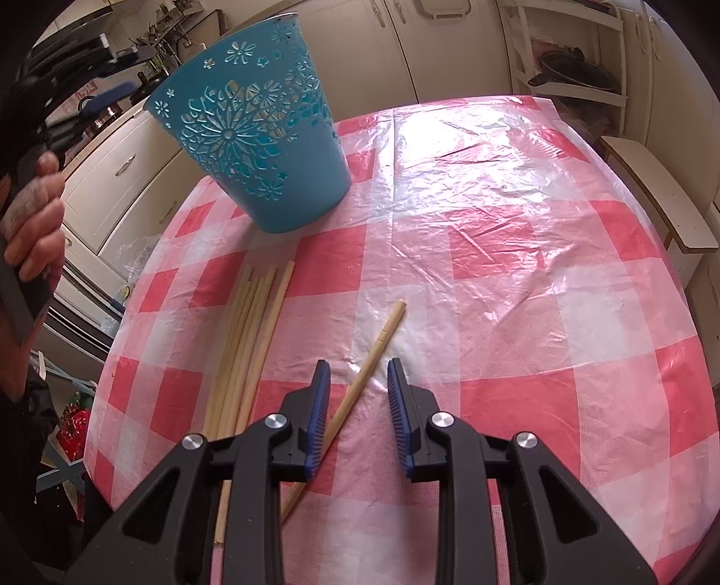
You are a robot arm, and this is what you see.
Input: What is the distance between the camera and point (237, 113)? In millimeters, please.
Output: 125 mm
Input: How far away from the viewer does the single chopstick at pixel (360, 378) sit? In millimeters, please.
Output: 131 mm
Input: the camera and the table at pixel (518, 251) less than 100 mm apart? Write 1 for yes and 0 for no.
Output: 0
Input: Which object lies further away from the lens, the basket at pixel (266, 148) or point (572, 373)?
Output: The basket at pixel (266, 148)
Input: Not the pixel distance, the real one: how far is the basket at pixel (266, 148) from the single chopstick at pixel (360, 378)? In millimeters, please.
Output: 152 mm
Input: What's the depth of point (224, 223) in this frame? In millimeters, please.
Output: 272 mm
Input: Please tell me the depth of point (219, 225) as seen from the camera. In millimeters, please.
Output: 275 mm
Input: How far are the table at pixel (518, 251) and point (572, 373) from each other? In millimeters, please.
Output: 76 mm
